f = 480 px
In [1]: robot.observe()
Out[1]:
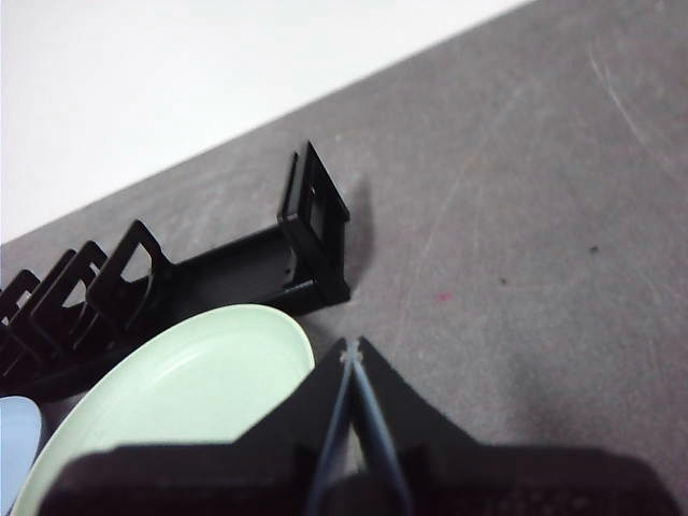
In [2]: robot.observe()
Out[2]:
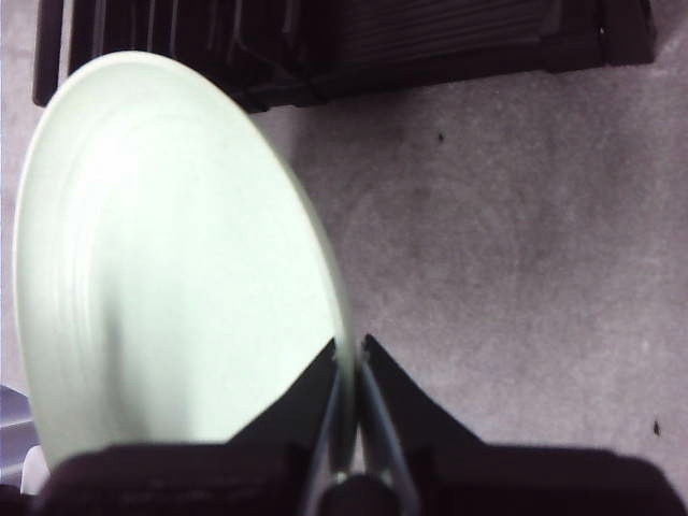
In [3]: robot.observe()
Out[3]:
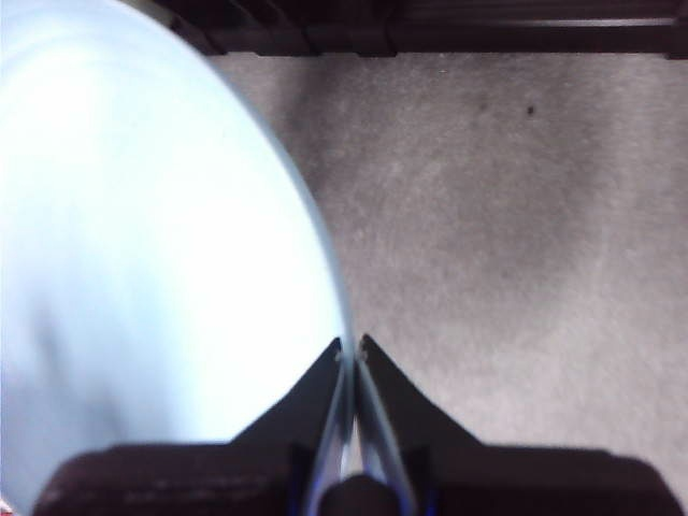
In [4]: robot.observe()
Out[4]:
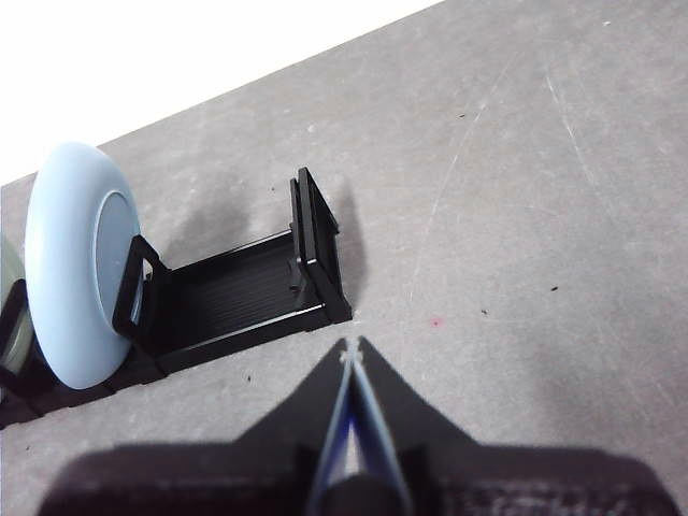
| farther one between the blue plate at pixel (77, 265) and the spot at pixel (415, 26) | the spot at pixel (415, 26) |
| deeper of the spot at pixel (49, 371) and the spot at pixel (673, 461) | the spot at pixel (49, 371) |
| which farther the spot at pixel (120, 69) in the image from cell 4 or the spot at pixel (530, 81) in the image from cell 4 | the spot at pixel (120, 69) in the image from cell 4 |
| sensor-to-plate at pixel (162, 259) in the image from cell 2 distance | 0.199 m |
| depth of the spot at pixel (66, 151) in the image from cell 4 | 0.349 m |
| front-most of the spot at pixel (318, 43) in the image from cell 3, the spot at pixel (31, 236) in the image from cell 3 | the spot at pixel (31, 236) in the image from cell 3 |
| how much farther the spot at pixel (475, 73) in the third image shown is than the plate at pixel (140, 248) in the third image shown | 0.087 m |
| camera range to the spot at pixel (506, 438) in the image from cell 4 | 0.302 m |
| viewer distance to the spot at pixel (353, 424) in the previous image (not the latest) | 0.122 m |
